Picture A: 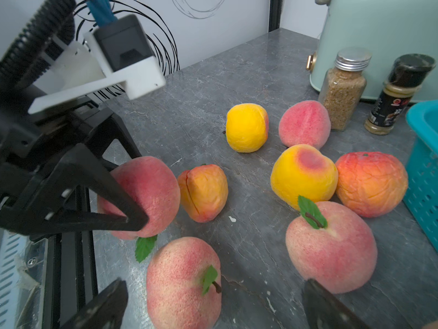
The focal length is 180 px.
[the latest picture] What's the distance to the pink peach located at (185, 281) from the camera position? 15.6 cm
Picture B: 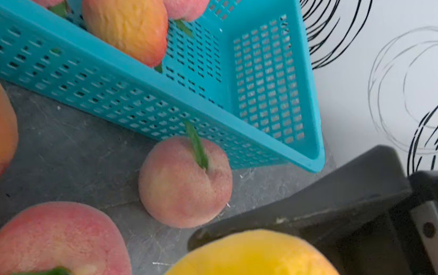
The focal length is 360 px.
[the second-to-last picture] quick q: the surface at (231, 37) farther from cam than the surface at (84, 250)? yes
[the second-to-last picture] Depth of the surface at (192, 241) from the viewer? 18.2 cm
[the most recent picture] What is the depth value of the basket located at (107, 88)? 26.9 cm
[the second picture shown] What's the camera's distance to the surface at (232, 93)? 47.7 cm
